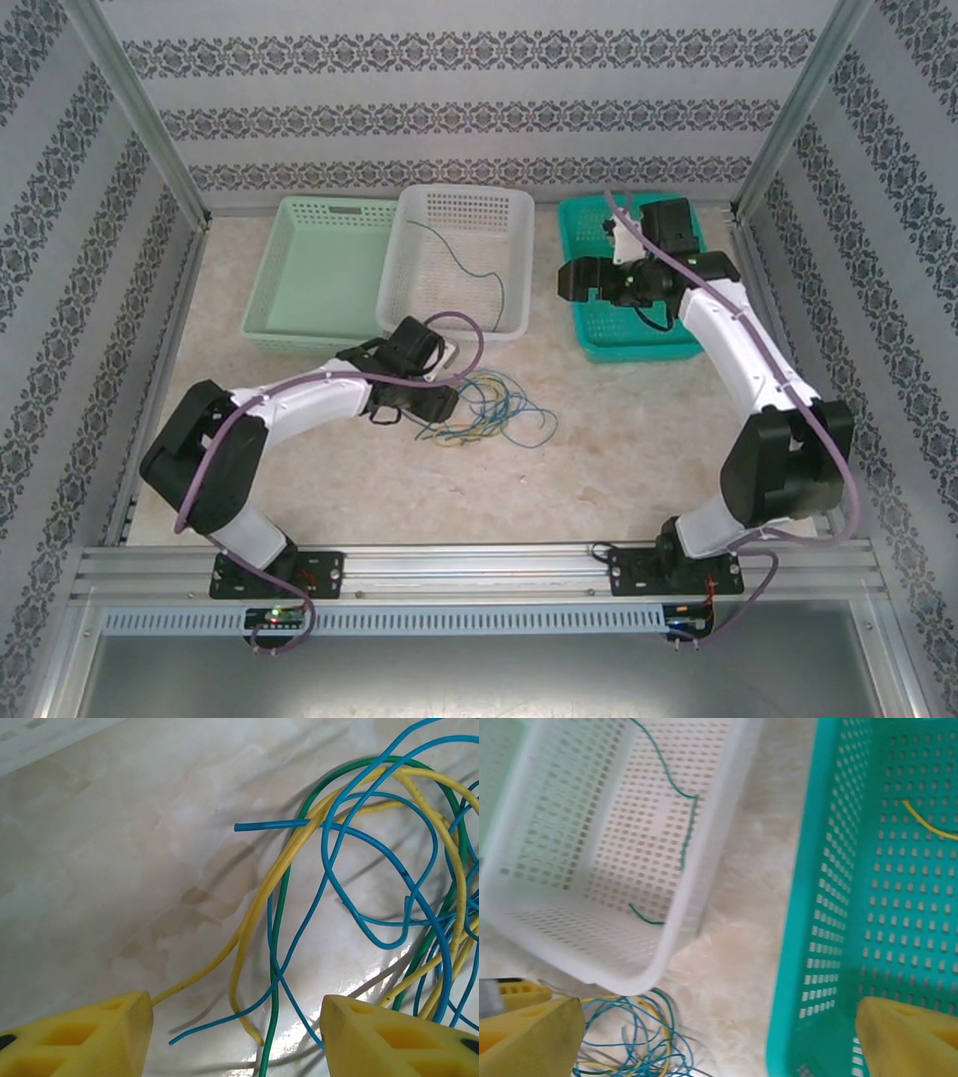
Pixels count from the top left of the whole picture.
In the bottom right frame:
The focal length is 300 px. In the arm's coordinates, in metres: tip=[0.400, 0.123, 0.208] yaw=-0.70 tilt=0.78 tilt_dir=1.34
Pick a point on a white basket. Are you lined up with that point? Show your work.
White basket: at (576, 845)
Going straight down, the gripper lands at: (782, 992)
Offset right in the picture ≈ -0.273 m
Offset up in the picture ≈ 0.172 m
Picture right, in the arm's axes = (cos(yaw), sin(yaw)) = (cos(-0.70), sin(-0.70)) = (0.765, -0.644)
Picture up, in the arm's axes = (-sin(yaw), cos(yaw)) = (0.644, 0.765)
Move = offset right × picture right + offset up × picture up = -0.273 × (0.765, -0.644) + 0.172 × (0.644, 0.765) = (-0.098, 0.307) m
Goal = tip + move = (0.400, 0.123) + (-0.098, 0.307) = (0.302, 0.430) m
Distance to move = √((-0.098)² + 0.307²) = 0.322 m
Lined up (within 0.02 m)? 0.322 ≥ 0.02, so no
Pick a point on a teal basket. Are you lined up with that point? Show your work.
Teal basket: at (838, 905)
Going straight down, the gripper lands at: (782, 992)
Offset right in the picture ≈ 0.034 m
Offset up in the picture ≈ 0.060 m
Picture right, in the arm's axes = (cos(yaw), sin(yaw)) = (cos(-0.70), sin(-0.70)) = (0.765, -0.644)
Picture up, in the arm's axes = (-sin(yaw), cos(yaw)) = (0.644, 0.765)
Move = offset right × picture right + offset up × picture up = 0.034 × (0.765, -0.644) + 0.060 × (0.644, 0.765) = (0.065, 0.024) m
Goal = tip + move = (0.400, 0.123) + (0.065, 0.024) = (0.465, 0.147) m
Distance to move = √(0.065² + 0.024²) = 0.069 m
Lined up (within 0.02 m)? 0.069 ≥ 0.02, so no
